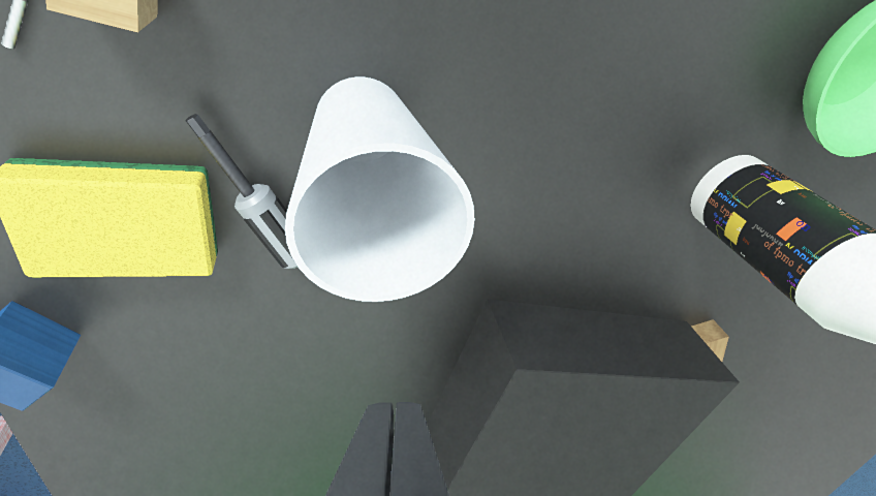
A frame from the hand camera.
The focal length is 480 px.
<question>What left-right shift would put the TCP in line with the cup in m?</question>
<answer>0.021 left</answer>
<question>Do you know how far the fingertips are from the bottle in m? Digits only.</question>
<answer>0.287</answer>
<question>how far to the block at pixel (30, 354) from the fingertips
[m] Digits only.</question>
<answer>0.295</answer>
